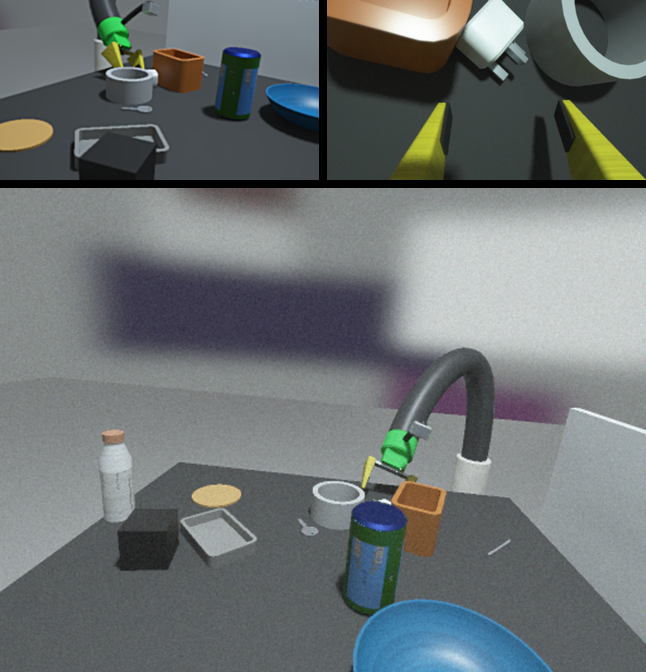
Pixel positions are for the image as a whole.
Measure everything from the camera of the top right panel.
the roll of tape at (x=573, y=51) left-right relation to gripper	right
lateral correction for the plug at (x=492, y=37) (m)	0.008 left
